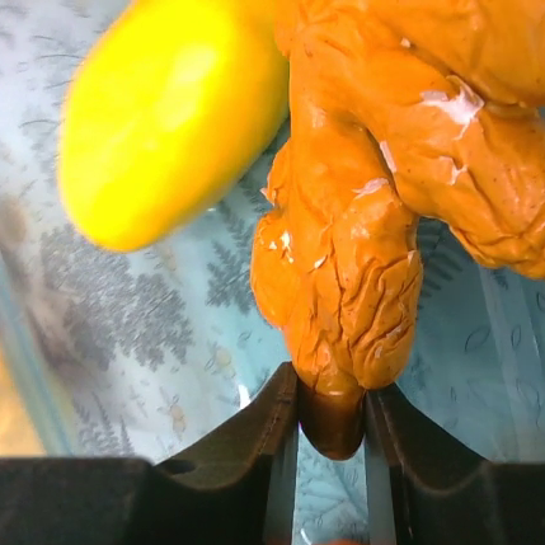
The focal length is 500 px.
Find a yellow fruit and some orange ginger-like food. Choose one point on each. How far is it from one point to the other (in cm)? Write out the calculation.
Yellow fruit: pixel (175, 102), depth ≈ 14.3 cm
Orange ginger-like food: pixel (418, 94), depth ≈ 8.5 cm
Difference in the image plane ≈ 6.5 cm
Depth difference = 14.3 - 8.5 = 5.8 cm
Distance = √(difference in the image plane² + depth difference²) = √(6.5² + 5.8²) = 8.7 cm
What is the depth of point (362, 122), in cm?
9.5
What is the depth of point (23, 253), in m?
0.32
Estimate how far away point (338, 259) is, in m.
0.10
